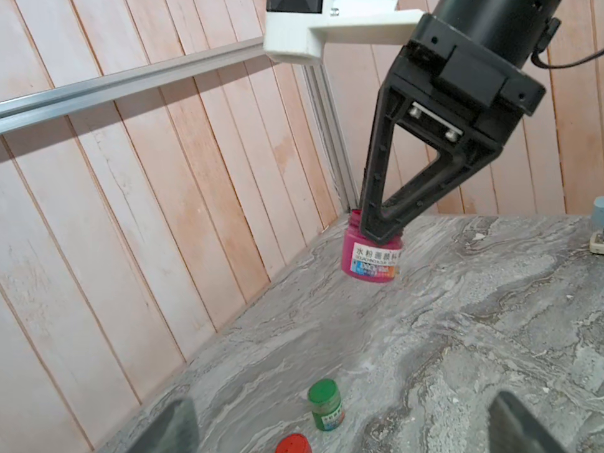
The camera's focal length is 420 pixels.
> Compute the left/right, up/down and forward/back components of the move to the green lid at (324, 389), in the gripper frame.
1.7 centimeters left, 29.1 centimeters down, 22.8 centimeters forward
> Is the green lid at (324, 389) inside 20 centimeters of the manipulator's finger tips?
no
